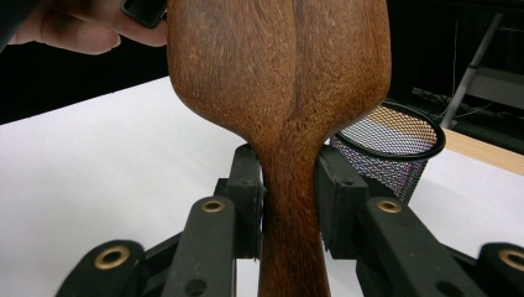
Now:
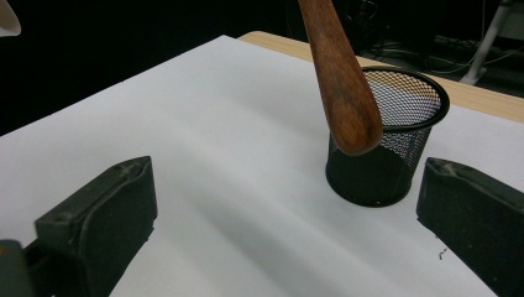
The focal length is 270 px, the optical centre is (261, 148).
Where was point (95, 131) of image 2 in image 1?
[78, 139]
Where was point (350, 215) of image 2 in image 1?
hidden
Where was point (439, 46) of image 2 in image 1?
[415, 97]
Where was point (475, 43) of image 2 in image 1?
[446, 98]
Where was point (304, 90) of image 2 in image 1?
hidden
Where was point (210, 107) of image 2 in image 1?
[203, 126]
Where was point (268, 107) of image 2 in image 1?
hidden
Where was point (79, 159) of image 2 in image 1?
[57, 166]
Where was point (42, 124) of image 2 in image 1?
[19, 127]
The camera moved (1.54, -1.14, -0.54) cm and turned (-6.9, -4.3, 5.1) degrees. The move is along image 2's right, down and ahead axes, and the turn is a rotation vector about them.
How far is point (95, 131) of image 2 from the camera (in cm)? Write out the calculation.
Match in image 1: (78, 139)
Lens distortion: small
Corrected for the turn = (78, 139) rotated by (6.9, 4.3, -5.1) degrees = (103, 122)
Shift in y = 122 - 131 = -9 px, too small to triangulate
Estimated depth: about 38.9 cm
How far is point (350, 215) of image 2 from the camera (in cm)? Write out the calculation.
Match in image 1: hidden, so can't triangulate
Estimated depth: about 24.5 cm
